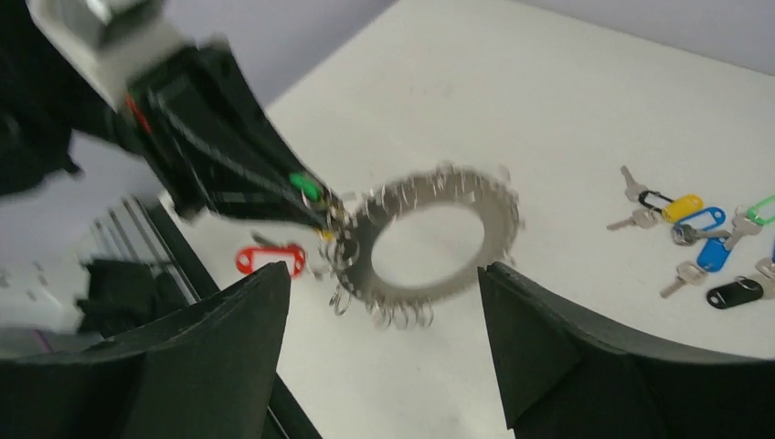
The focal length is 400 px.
In image coordinates where y increases downward, which object has the bigger y value: the yellow tag seen at (687, 205) or the key seen at (690, 276)? -> The key.
If a tag for the gripper must sit beside it facing the yellow tag seen at (687, 205), should it go on the gripper's right or left side? -> Right.
Scanning this photo from bottom to top, which do you reach first, the yellow tag seen at (687, 205) or the key seen at (690, 276)? -> The key.
